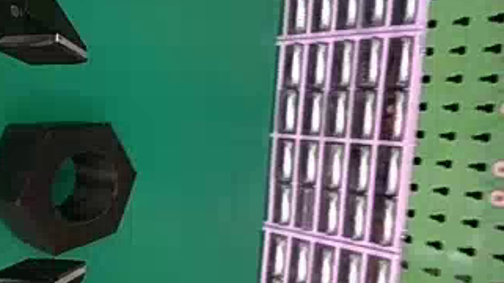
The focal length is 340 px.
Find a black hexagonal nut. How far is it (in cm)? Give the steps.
Pixel: (22, 165)
Opposite edges: (56, 124), (56, 252)
Apparent span = 252 - 124 = 128 px
Actual span ~ 8.3 cm
Distance from the camera = focal length * actual span / apparent span = 340 * 8.3 / 128 = 22.0 cm
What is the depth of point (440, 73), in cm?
60.4
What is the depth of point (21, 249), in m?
0.25
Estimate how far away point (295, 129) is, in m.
0.58
